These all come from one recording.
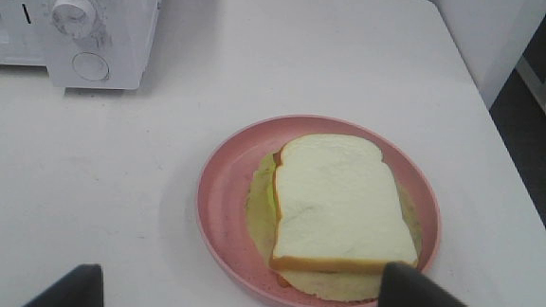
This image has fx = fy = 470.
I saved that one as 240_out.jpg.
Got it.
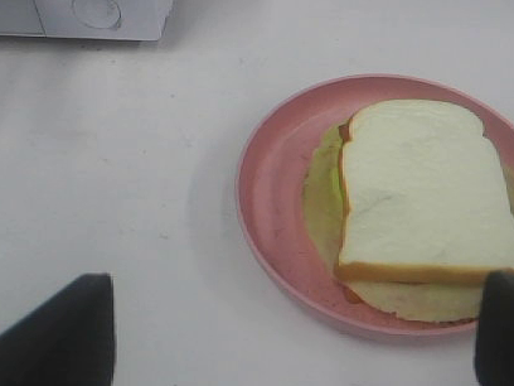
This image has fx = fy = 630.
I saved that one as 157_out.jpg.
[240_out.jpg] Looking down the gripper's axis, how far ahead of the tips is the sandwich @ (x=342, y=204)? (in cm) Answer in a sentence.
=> Measured along the approach axis, the fingertips are short of the sandwich @ (x=342, y=204) by 24 cm.
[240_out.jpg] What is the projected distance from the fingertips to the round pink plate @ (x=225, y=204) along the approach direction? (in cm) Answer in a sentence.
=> The fingertips would draw even with the round pink plate @ (x=225, y=204) after a forward move of 29 cm.
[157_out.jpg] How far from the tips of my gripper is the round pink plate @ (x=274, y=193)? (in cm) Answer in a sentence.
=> The distance from the fingertips to the round pink plate @ (x=274, y=193) is 31 cm.
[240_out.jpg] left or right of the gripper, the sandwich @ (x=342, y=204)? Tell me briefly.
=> Measured against the claw, the sandwich @ (x=342, y=204) lies right.
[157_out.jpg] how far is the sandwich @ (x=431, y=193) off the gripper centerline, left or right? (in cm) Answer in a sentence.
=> The left/right gap between the gripper fingers and the sandwich @ (x=431, y=193) measures 8 cm to the right.
